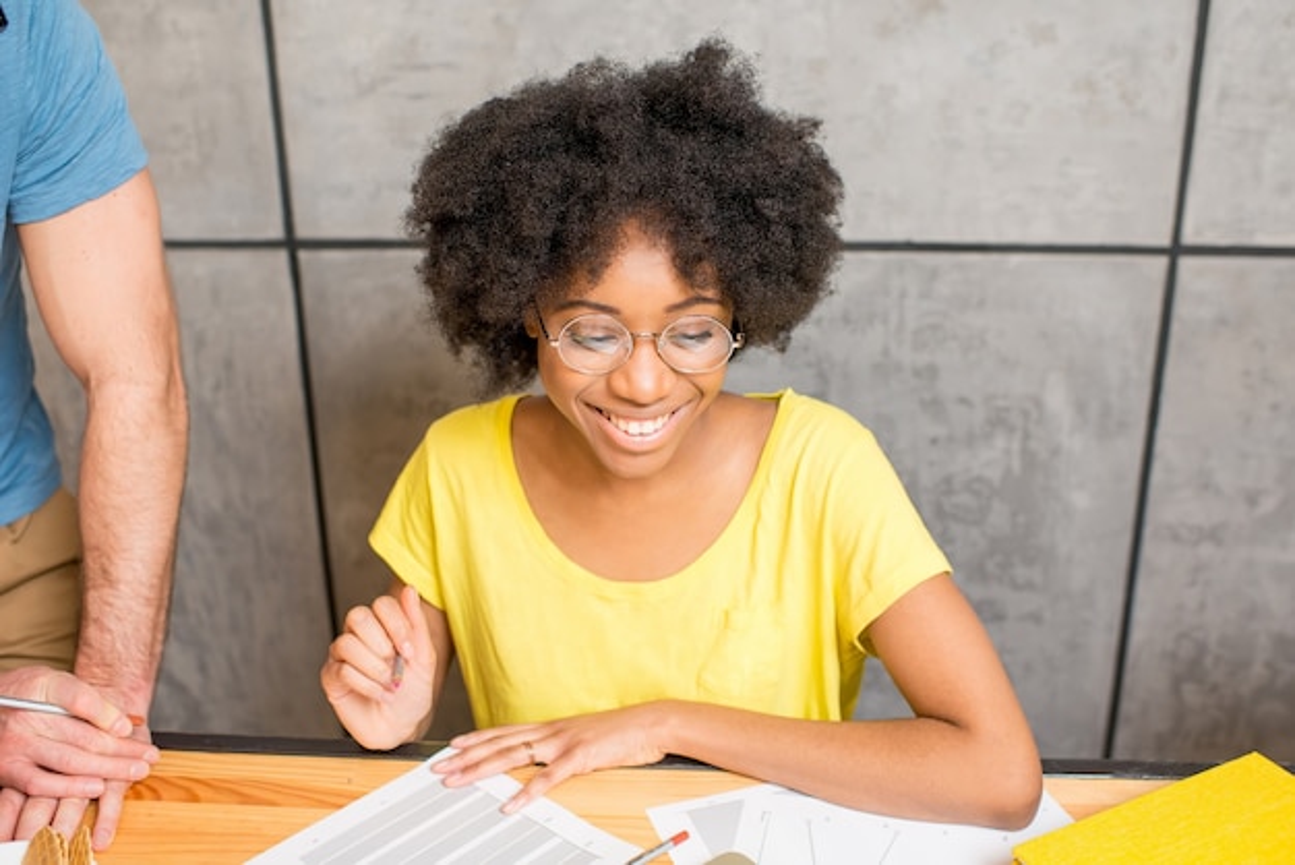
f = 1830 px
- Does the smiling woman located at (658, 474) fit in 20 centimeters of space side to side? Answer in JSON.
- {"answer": false}
